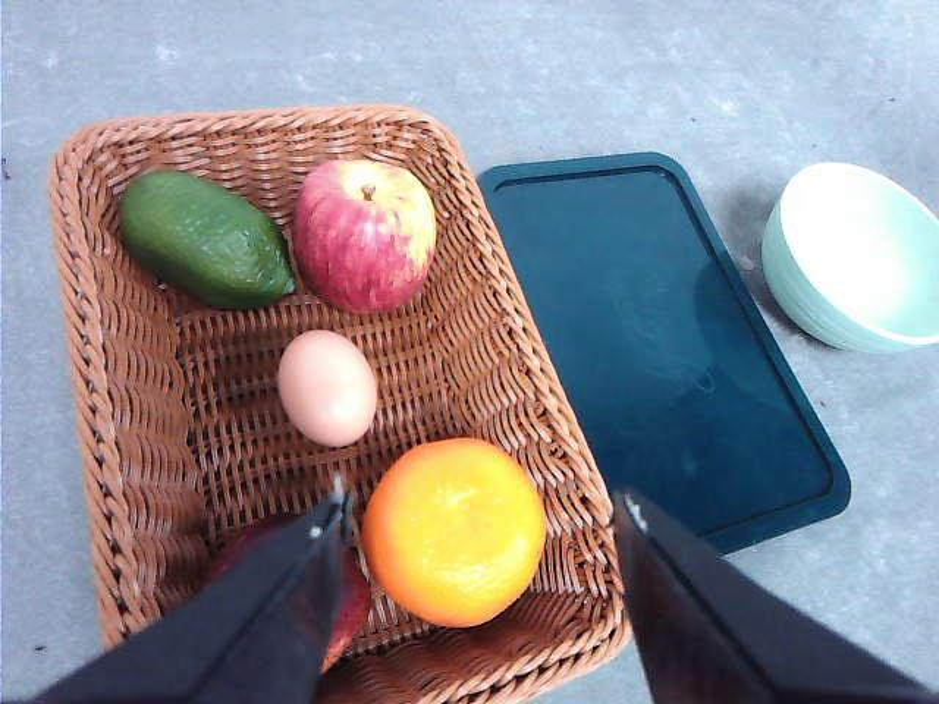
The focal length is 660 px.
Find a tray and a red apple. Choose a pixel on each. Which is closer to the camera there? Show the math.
Tray: at (660, 354), depth ≈ 41.5 cm
Red apple: at (364, 236), depth ≈ 30.7 cm
Comparison: 30.7 < 41.5
Answer: red apple
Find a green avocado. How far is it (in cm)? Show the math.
Pixel: (207, 239)
Edges: (182, 291), (233, 194)
Apparent size = √((233 − 182)² + (291 − 194)²) = 110 px
Real size ≈ 5.3 cm
Depth = focal length × real size / apparent size = 660 × 5.3 / 110 = 31.8 cm
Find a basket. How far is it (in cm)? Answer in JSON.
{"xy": [266, 123], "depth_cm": 34.2}
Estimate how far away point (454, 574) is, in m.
0.260
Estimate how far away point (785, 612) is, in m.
0.084
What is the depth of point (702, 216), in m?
0.474
